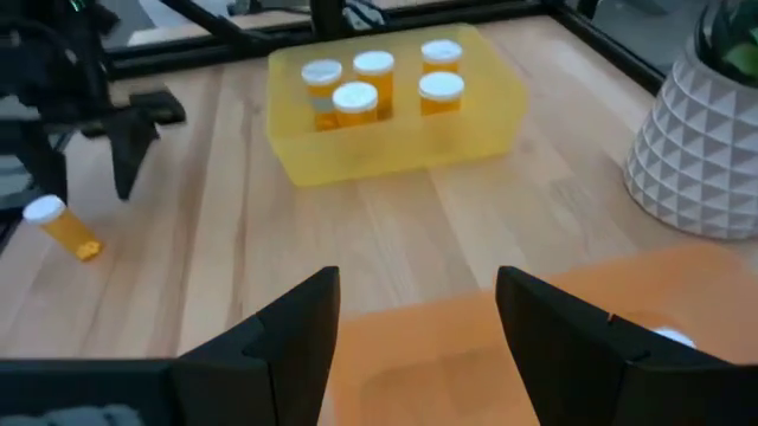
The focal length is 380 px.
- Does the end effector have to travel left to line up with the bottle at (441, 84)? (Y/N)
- N
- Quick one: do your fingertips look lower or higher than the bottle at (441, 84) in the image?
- lower
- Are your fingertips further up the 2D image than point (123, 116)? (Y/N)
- N
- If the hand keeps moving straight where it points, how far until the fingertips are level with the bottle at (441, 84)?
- 0.308 m
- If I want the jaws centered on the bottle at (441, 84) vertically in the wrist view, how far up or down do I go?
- up by 0.043 m
